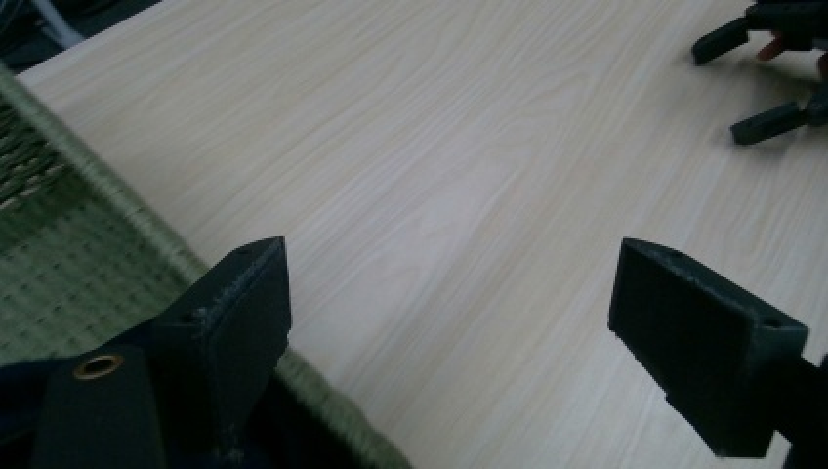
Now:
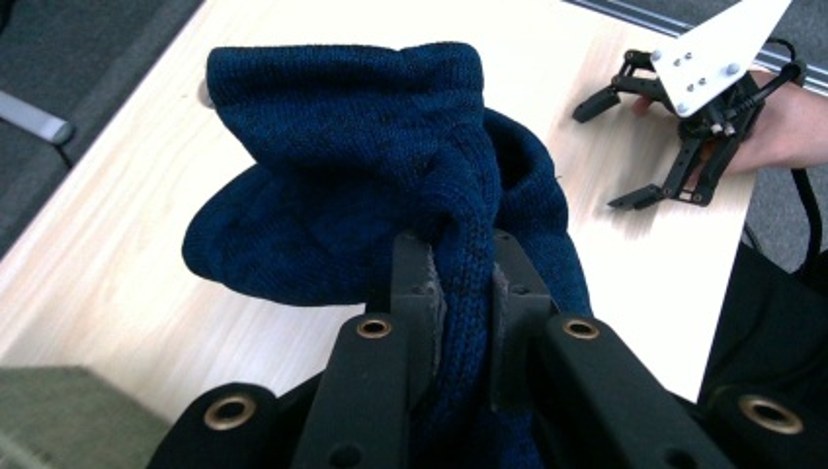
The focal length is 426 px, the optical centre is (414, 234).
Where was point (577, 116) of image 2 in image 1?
[696, 50]
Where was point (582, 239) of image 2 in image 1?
[693, 165]
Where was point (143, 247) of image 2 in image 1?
[205, 73]
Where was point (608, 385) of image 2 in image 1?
on the gripper
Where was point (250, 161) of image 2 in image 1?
[340, 29]
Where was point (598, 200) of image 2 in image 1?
[714, 131]
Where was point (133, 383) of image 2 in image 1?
[145, 189]
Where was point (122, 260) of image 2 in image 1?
[178, 80]
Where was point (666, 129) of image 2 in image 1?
[796, 86]
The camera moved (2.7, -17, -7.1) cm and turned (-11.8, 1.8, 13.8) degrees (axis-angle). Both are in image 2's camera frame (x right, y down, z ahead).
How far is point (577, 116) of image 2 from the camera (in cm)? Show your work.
Same point in image 1: (696, 50)
Lens distortion: small
Without the rotation = (696, 50) rotated by (11.8, -1.8, -13.8) degrees = (646, -132)
Disparity in y = -132 - 116 = -248 px
Pixels from centre = -132 - 234 = -366 px
Depth = (focal length * move down - pixels from centre * move ahead) / disparity = (426 * (-17) - (-366) * (-7.1)) / (-248) = (-7242 - 2598.6) / (-248) = -9840.6 / (-248) = 39.7 cm
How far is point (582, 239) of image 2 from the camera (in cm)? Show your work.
Same point in image 1: (693, 165)
Lens distortion: small
Without the rotation = (693, 165) rotated by (11.8, -1.8, -13.8) degrees = (657, 5)
Disparity in y = 5 - 239 = -234 px
Pixels from centre = 5 - 234 = -229 px
Depth = (focal length * move down - pixels from centre * move ahead) / disparity = (426 * (-17) - (-229) * (-7.1)) / (-234) = (-7242 - 1625.9) / (-234) = -8867.9 / (-234) = 37.9 cm
